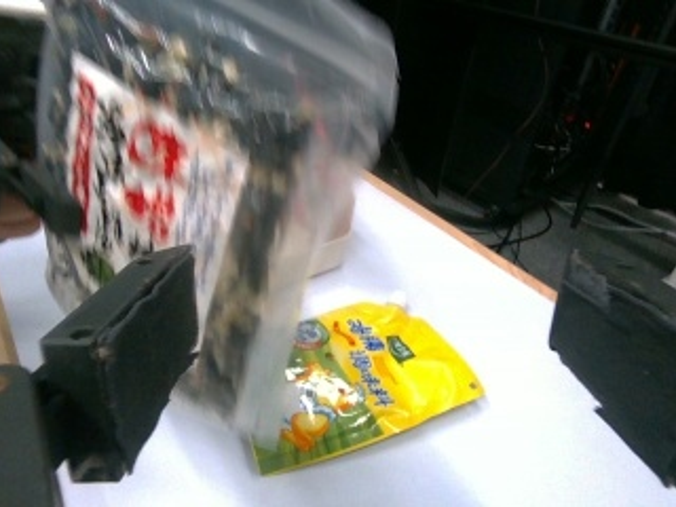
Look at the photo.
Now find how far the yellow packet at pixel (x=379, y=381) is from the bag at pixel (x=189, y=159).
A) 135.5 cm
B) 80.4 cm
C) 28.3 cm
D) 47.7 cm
C
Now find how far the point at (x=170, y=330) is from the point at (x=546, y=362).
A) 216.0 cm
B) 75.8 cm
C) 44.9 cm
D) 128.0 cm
C
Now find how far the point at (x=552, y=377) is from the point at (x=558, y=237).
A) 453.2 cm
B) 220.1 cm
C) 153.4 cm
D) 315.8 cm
C
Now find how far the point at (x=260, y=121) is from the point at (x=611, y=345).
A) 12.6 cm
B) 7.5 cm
A
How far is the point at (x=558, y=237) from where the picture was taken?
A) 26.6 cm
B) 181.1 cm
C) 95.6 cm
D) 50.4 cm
B
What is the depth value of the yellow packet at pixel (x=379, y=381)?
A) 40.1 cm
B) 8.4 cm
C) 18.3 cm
A
